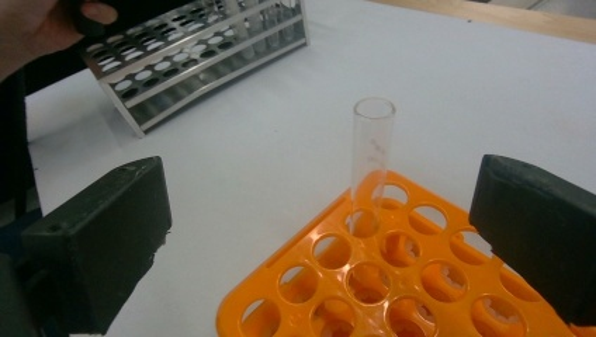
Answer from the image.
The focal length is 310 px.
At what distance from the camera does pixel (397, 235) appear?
Approx. 14.9 cm.
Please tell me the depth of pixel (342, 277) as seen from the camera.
Approx. 13.9 cm.
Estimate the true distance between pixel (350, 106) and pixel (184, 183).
Approx. 17.3 cm.
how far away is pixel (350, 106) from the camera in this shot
Approx. 30.3 cm.
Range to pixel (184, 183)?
Approx. 27.0 cm.
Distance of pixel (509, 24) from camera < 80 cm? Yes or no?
Yes.
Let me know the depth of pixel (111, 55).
Approx. 31.1 cm.
